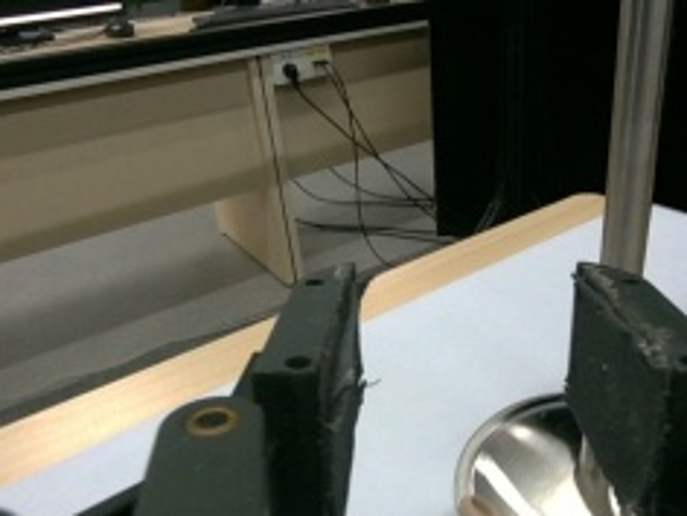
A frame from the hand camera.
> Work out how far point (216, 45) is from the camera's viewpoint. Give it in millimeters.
1078
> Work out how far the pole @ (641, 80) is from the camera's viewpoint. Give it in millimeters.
207
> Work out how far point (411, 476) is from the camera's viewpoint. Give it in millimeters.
334
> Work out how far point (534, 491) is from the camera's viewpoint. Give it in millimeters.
309
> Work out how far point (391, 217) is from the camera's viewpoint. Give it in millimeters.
2205
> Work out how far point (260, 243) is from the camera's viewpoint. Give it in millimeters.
1966
